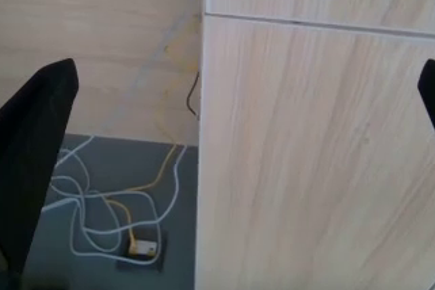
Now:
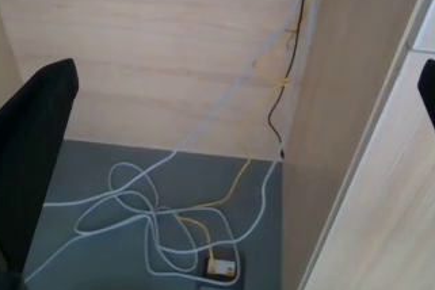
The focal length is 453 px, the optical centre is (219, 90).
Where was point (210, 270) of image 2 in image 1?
[132, 250]
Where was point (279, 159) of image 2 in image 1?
hidden
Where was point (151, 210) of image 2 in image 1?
[80, 194]
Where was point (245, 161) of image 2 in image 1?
[171, 147]
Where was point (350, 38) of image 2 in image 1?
hidden
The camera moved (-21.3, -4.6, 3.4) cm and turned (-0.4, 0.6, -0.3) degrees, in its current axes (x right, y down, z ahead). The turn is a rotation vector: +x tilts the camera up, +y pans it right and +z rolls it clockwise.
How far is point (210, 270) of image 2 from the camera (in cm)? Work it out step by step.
Match in image 1: (132, 250)
Lens distortion: small
Without the rotation = (132, 250) rotated by (0.4, -0.6, 0.3) degrees = (126, 246)
Disparity in x = 126 − 210 = -84 px
Pixels from centre = 126 − 219 = -93 px
Depth = (focal length × move right − pixels from centre × move ahead) ÷ disparity = (453 × (-21.3) − (-93) × 3.4) ÷ (-84) = (-9648.9 − (-316.2)) ÷ (-84) = -9332.7 ÷ (-84) = 111.1 cm
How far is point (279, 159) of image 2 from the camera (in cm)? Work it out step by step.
Match in image 1: hidden, so can't triangulate
Depth by eye ≈ 130.1 cm
